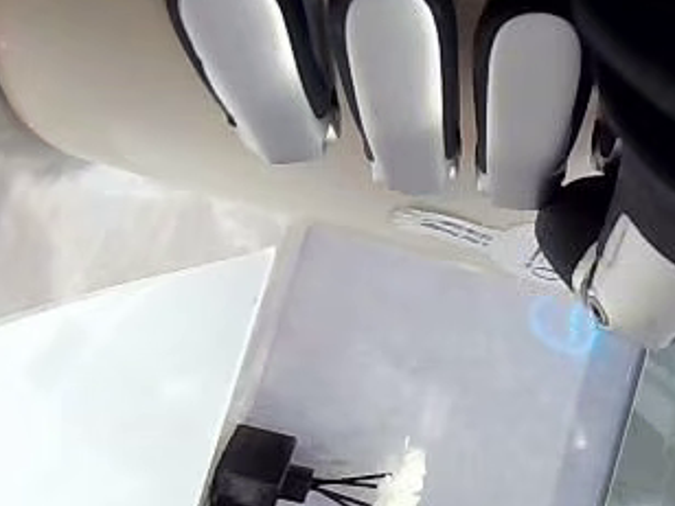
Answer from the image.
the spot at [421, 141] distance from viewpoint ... 0.10 meters.
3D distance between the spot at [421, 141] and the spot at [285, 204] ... 0.05 meters.
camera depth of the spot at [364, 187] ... 0.14 meters.
